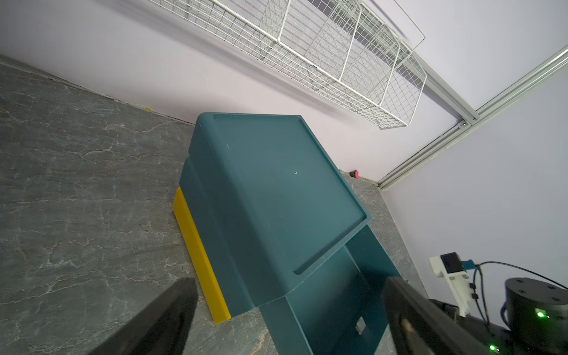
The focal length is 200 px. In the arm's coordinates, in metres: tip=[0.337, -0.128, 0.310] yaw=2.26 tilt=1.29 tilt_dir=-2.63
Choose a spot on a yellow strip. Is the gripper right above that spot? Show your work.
Yellow strip: pixel (202, 265)
Going straight down, the gripper lands at: (176, 348)
Gap right in the image ≈ -0.005 m (measured in the arm's xy plane; from this camera angle, the point appears right of the landing spot)
Gap up in the image ≈ 0.088 m
Image right, in the arm's axes = (cos(yaw), sin(yaw)) = (cos(2.26), sin(2.26)) = (-0.636, 0.772)
Image up, in the arm's axes = (-sin(yaw), cos(yaw)) = (-0.772, -0.636)
Move = gap right * image right + gap up * image up = -0.005 * (-0.636, 0.772) + 0.088 * (-0.772, -0.636) = (-0.065, -0.060) m
Target = tip + move = (0.337, -0.128) + (-0.065, -0.060) = (0.272, -0.188) m
Length of the move = sqrt((-0.065)^2 + (-0.060)^2) = 0.088 m
Lined up (within 0.02 m)? 0.088 >= 0.02, so no
